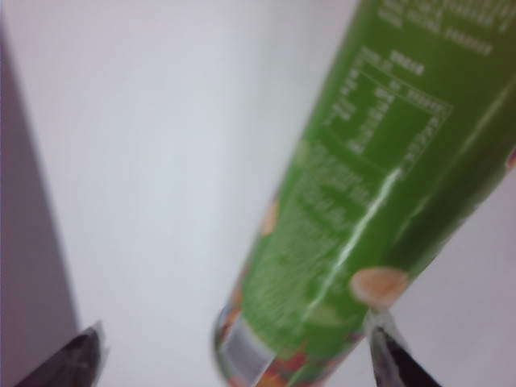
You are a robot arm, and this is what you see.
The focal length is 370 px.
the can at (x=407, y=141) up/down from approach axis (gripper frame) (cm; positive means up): 3.8
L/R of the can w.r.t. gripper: right
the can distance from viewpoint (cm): 10.8
